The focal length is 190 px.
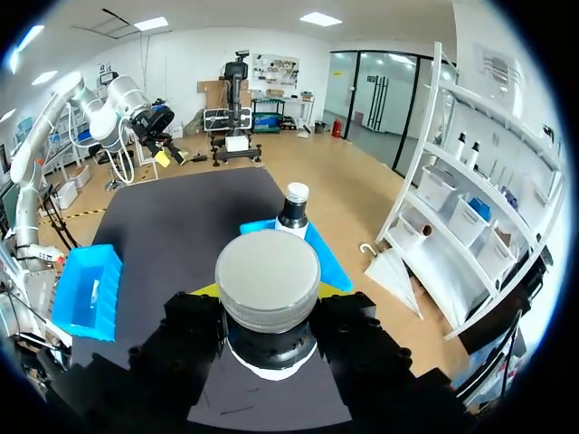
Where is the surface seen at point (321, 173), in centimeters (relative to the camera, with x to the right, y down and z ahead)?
(59.3, -53.2, 256.9)

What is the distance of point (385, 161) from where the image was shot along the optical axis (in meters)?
3.177

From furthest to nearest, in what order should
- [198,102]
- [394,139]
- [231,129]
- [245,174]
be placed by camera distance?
[198,102] → [394,139] → [231,129] → [245,174]

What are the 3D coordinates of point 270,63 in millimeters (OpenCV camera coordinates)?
(-171, -3286, 3315)

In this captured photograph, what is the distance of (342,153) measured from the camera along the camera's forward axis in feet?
10.815

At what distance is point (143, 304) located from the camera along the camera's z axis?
11.84 inches

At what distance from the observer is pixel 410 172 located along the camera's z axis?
3.722ft

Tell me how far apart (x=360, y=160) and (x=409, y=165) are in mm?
922

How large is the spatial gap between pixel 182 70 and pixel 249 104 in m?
1.710

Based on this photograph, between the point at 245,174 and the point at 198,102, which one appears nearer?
the point at 245,174

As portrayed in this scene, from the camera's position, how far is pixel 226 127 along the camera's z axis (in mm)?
3188

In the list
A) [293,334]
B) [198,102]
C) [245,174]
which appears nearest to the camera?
[293,334]

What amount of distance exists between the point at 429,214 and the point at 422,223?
0.679ft

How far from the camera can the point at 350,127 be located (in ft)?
12.525

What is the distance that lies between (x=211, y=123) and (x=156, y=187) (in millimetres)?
3026

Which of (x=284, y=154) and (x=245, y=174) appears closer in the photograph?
(x=245, y=174)

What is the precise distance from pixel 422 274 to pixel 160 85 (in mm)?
4935

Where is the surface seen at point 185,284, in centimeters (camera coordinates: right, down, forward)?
(-20.8, 16.2, 36.7)

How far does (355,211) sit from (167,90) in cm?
408.4

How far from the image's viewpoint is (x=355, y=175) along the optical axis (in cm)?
264.3

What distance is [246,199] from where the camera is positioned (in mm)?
640

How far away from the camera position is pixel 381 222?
1852 millimetres

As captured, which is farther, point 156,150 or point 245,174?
point 245,174
